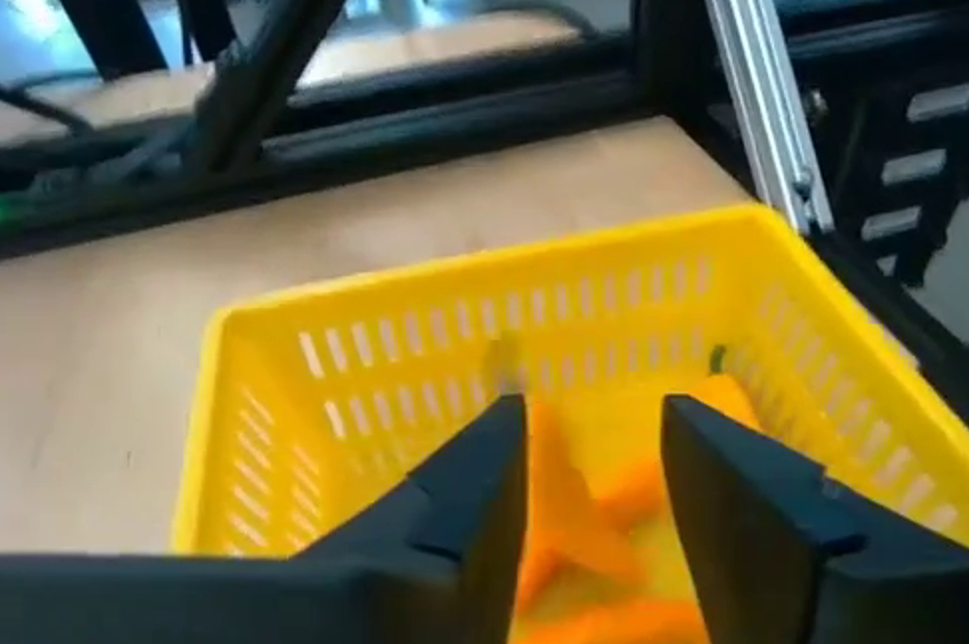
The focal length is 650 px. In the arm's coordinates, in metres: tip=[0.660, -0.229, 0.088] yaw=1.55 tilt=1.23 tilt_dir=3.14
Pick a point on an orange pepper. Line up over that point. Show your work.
Orange pepper: at (615, 635)
Spot straight below the gripper: (599, 610)
Offset right in the image ≈ 0.003 m
Offset up in the image ≈ -0.006 m
Image right, in the arm's axes = (cos(yaw), sin(yaw)) = (cos(1.55), sin(1.55)) = (0.021, 1.000)
Image up, in the arm's axes = (-sin(yaw), cos(yaw)) = (-1.000, 0.021)
Move = offset right × image right + offset up × image up = 0.003 × (0.021, 1.000) + (-0.006) × (-1.000, 0.021) = (0.006, 0.003) m
Target = tip + move = (0.660, -0.229) + (0.006, 0.003) = (0.666, -0.226) m
Length of the move = √(0.006² + 0.003²) = 0.007 m
Already lined up (within 0.02 m)? 0.007 < 0.02, so yes
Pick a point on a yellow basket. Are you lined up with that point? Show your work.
Yellow basket: at (341, 386)
Spot straight below the gripper: (599, 610)
Offset right in the image ≈ -0.068 m
Offset up in the image ≈ 0.056 m
Image right, in the arm's axes = (cos(yaw), sin(yaw)) = (cos(1.55), sin(1.55)) = (0.021, 1.000)
Image up, in the arm's axes = (-sin(yaw), cos(yaw)) = (-1.000, 0.021)
Move = offset right × image right + offset up × image up = -0.068 × (0.021, 1.000) + 0.056 × (-1.000, 0.021) = (-0.057, -0.067) m
Target = tip + move = (0.660, -0.229) + (-0.057, -0.067) = (0.603, -0.296) m
Length of the move = √((-0.057)² + (-0.067)²) = 0.088 m
Lined up (within 0.02 m)? 0.088 ≥ 0.02, so no
